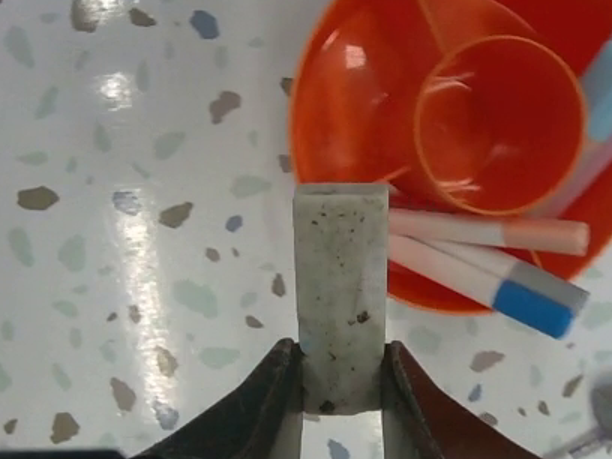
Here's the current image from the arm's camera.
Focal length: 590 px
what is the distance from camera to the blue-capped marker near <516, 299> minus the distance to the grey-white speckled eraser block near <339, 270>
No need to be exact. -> Roughly 10cm.
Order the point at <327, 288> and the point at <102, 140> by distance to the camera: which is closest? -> The point at <327, 288>.
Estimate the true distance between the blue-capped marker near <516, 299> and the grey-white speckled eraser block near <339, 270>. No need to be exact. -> Roughly 12cm.
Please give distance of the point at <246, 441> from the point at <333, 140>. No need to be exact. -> Roughly 21cm.
